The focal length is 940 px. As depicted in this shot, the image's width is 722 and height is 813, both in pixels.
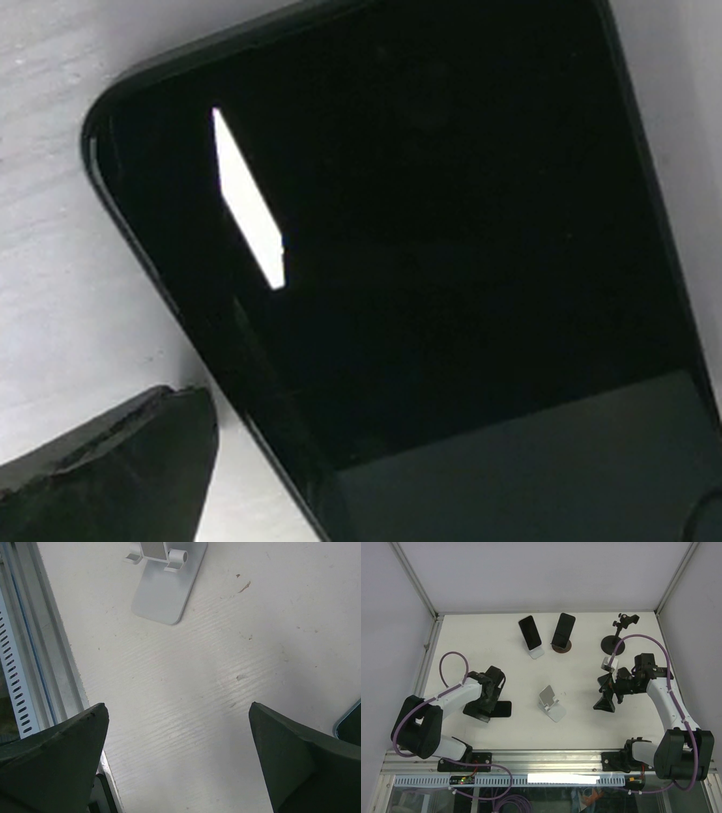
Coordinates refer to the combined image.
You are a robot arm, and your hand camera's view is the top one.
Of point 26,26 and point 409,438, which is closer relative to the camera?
point 26,26

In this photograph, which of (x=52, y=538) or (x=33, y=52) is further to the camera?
(x=33, y=52)

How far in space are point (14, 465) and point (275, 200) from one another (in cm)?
4.6

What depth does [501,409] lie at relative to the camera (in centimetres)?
14.7

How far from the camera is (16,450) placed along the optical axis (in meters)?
0.161

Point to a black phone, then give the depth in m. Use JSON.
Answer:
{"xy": [441, 323], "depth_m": 0.139}

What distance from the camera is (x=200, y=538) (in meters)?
0.169

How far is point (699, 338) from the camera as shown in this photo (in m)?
0.139

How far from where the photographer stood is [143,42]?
12.5 centimetres

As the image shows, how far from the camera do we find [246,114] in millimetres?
125

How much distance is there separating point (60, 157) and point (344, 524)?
75 mm

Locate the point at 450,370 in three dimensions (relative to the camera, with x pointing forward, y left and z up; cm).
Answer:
(14.4, -1.4, -1.5)

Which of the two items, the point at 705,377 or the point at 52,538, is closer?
the point at 52,538

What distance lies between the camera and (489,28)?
0.117 meters

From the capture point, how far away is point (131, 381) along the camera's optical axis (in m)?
0.153

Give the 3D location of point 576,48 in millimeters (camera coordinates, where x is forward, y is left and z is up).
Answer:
(117, -28, 28)

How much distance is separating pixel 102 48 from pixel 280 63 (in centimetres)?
2.4

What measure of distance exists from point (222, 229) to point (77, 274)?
0.082ft
